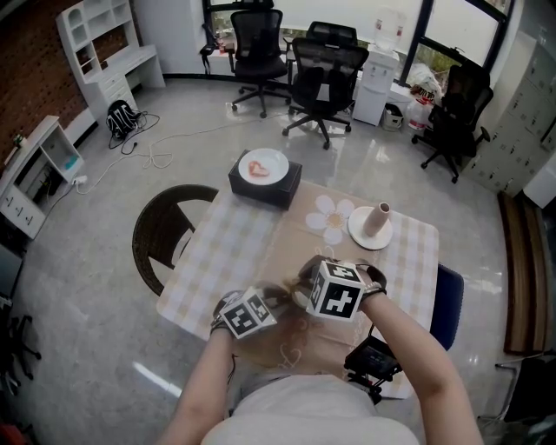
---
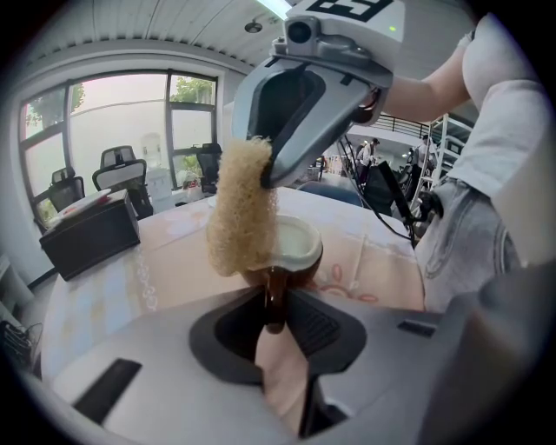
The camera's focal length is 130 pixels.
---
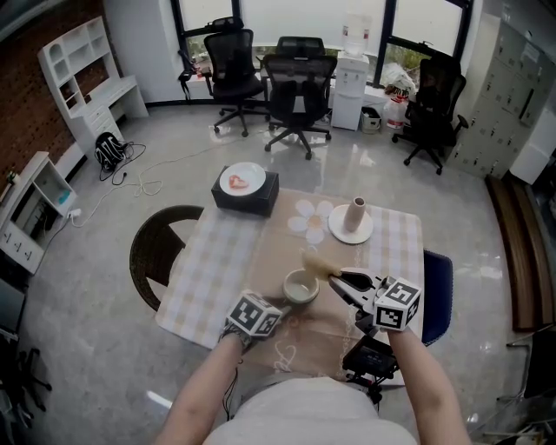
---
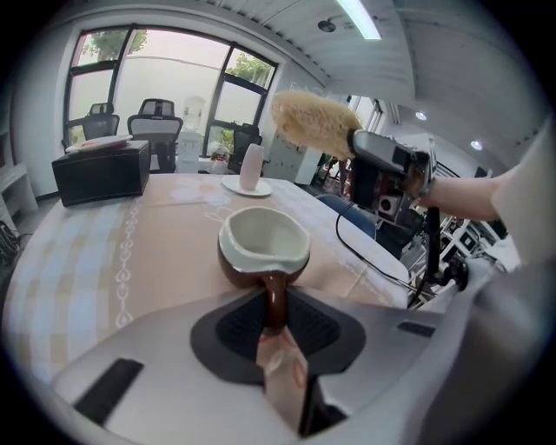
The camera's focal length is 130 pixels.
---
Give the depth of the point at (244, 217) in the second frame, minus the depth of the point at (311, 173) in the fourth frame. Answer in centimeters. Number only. -282
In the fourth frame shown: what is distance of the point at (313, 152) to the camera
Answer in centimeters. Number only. 256
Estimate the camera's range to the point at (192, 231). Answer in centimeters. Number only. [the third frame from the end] 25
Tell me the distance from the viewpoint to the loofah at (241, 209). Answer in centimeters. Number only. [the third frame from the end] 7
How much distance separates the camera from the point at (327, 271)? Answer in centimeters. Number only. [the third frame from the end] 18
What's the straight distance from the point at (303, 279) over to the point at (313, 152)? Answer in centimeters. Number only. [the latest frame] 297
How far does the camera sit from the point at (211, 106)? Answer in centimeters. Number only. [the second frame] 188
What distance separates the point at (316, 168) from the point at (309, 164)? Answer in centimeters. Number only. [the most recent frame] 34
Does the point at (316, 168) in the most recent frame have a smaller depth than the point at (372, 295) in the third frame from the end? No.
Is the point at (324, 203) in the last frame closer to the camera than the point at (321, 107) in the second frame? No.
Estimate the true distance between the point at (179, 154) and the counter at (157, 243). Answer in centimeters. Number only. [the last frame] 194
